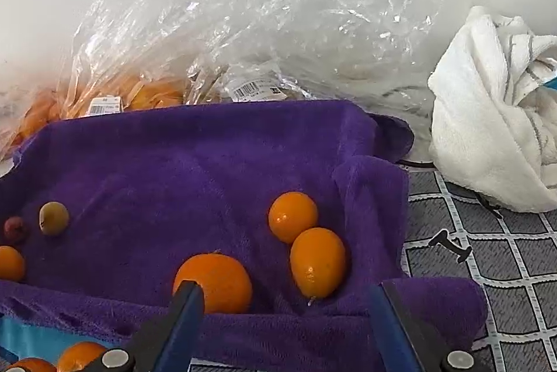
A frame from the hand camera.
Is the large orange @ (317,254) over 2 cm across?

Yes

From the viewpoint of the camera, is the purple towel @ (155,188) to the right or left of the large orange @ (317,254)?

Left

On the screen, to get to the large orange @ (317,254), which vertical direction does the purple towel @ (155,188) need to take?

Down

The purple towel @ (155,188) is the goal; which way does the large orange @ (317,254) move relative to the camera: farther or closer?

Farther

